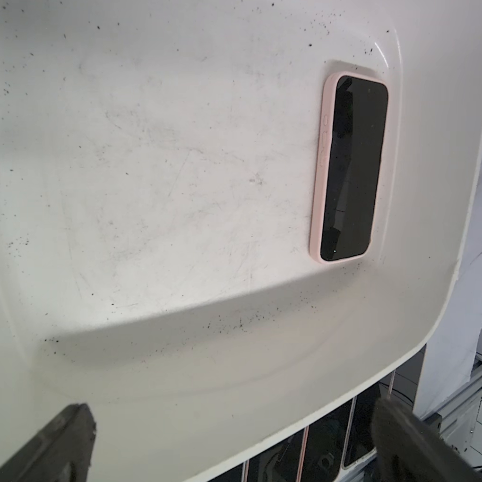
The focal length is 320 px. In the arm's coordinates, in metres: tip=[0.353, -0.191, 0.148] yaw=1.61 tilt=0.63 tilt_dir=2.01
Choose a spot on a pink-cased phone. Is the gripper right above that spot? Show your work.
Pink-cased phone: pixel (329, 88)
Where the gripper would land: (108, 278)
Gap right in the picture: about 0.176 m
Gap up in the picture: about 0.115 m
Picture right, in the arm's axes = (cos(yaw), sin(yaw)) = (cos(1.61), sin(1.61)) = (-0.039, 0.999)
Picture up, in the arm's axes = (-sin(yaw), cos(yaw)) = (-0.999, -0.039)
Move = gap right * picture right + gap up * picture up = 0.176 * (-0.039, 0.999) + 0.115 * (-0.999, -0.039) = (-0.122, 0.171) m
New position = tip + move = (0.353, -0.191) + (-0.122, 0.171) = (0.231, -0.020) m
Distance to move = sqrt((-0.122)^2 + 0.171^2) = 0.210 m
Lined up (within 0.02 m)? 0.210 >= 0.02, so no
